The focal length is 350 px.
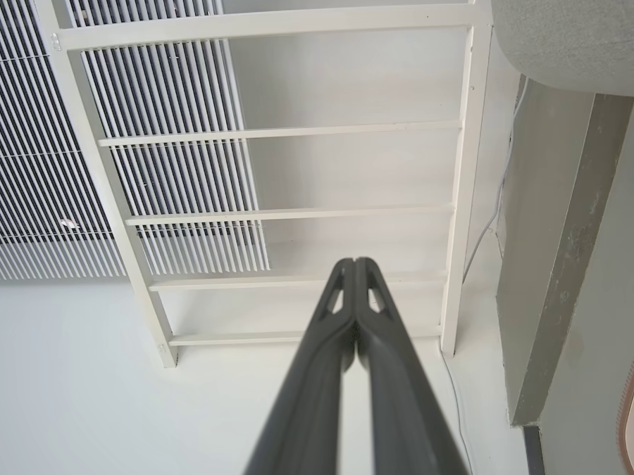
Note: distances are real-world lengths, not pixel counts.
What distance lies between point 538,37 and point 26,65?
3.632 ft

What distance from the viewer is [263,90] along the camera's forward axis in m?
0.948

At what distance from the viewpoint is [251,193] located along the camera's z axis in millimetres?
878

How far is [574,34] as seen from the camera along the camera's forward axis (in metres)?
0.244

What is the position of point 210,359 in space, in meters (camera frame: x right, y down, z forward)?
(-0.316, 0.368, 1.060)

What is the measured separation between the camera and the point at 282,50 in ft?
2.939

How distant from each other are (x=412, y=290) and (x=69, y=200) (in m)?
1.073

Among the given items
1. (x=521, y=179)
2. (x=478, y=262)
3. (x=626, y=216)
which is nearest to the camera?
(x=626, y=216)

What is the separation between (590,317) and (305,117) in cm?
84.2

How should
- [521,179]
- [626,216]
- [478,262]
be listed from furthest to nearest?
1. [478,262]
2. [521,179]
3. [626,216]

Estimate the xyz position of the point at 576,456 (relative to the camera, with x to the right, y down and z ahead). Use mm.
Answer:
(597, 506, 719)

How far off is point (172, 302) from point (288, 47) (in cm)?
82.3

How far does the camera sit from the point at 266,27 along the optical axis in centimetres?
67.7

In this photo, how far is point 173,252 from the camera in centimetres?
98.9

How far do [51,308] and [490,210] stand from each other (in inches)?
56.92

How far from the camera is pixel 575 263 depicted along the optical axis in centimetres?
66.9

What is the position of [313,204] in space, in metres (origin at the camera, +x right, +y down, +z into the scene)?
(-0.006, -0.104, 1.084)

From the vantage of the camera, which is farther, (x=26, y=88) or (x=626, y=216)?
(x=26, y=88)

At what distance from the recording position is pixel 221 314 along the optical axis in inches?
42.94

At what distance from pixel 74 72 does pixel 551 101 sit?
0.996 metres

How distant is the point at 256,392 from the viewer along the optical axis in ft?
3.321

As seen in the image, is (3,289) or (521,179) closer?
(521,179)

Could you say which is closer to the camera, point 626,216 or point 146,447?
point 626,216
